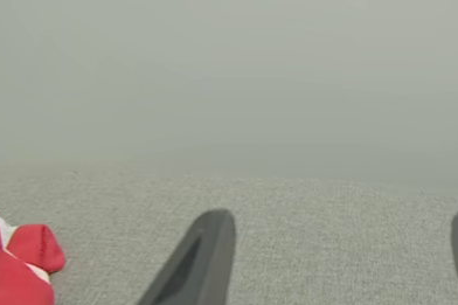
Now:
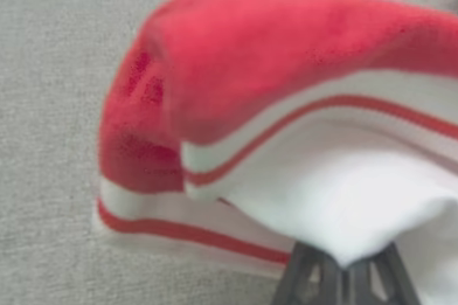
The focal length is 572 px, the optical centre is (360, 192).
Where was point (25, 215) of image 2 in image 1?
out of view
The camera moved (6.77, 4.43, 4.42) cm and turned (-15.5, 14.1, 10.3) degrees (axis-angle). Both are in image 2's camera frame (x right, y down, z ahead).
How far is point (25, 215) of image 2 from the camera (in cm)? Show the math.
Same point in image 1: out of view, so can't triangulate
Depth by eye ≈ 17.1 cm
